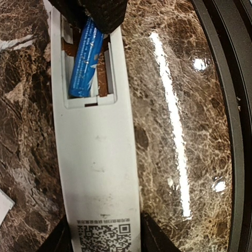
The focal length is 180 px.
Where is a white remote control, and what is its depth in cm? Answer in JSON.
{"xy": [97, 158], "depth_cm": 7.7}
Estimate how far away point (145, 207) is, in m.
0.10
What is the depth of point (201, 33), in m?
0.09
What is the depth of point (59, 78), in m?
0.08
